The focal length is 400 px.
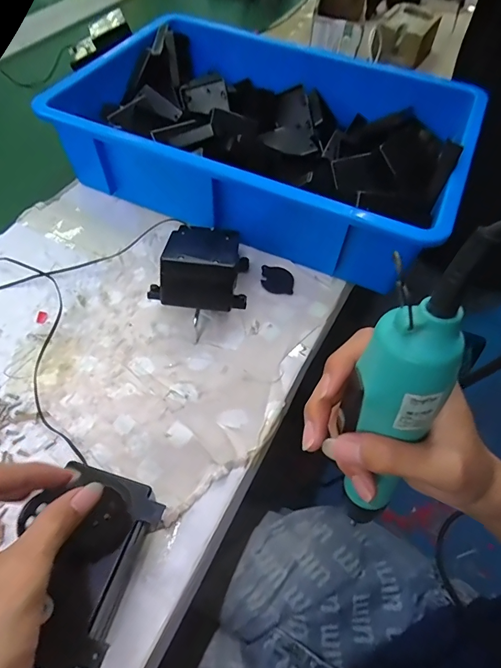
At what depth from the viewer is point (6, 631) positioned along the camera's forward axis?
14.8 cm

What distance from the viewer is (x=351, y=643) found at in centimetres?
35.9

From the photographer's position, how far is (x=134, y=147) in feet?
1.23

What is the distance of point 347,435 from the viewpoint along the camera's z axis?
0.682 ft

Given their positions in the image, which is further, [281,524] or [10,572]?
[281,524]

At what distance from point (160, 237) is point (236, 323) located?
14.1cm

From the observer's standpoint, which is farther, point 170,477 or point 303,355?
point 303,355

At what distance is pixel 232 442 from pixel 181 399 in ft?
0.17

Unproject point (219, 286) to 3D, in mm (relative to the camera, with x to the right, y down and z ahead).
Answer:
(-25, -38, 326)

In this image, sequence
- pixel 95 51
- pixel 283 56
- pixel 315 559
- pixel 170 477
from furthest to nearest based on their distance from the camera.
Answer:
pixel 95 51 → pixel 283 56 → pixel 315 559 → pixel 170 477

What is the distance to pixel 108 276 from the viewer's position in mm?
400

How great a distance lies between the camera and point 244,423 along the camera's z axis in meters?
0.32

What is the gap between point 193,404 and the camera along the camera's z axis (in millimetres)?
323

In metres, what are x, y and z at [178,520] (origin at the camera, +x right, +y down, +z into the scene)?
(-0.050, 0.130, 0.280)

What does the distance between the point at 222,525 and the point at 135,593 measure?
0.229 feet

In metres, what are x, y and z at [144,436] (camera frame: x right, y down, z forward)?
(-0.080, 0.077, 0.302)

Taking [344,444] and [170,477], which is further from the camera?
[170,477]

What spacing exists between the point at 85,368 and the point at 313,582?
11.41 inches

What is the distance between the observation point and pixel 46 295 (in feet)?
1.26

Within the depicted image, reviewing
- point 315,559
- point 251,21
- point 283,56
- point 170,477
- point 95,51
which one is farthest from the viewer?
point 251,21

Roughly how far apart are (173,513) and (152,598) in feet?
0.17

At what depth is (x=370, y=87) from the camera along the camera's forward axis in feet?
1.59

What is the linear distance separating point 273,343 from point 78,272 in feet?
0.69
